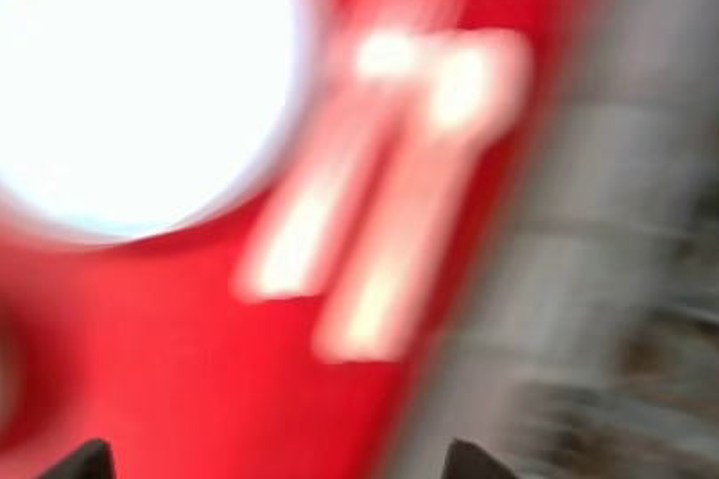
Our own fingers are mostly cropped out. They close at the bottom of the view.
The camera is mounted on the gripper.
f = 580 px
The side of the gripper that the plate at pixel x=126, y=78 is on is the left.
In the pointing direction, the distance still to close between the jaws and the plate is 9.0 inches.
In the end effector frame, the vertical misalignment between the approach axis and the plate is 1.2 inches up.
